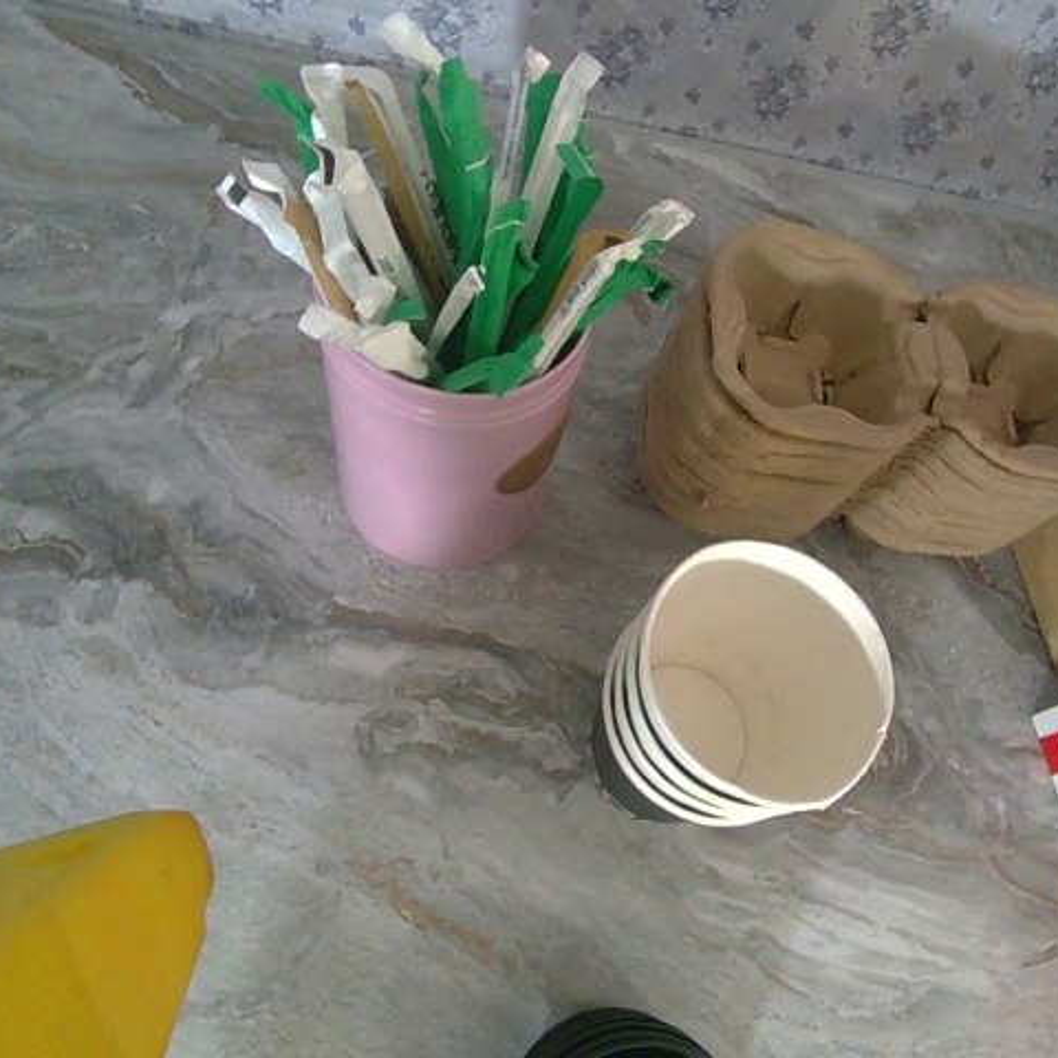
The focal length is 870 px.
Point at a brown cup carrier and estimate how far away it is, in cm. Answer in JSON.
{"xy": [973, 428], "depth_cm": 37.1}
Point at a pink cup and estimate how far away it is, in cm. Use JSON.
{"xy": [439, 468], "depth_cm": 35.0}
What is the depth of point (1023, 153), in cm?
64.2
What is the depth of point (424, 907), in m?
0.372
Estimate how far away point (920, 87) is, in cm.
59.9
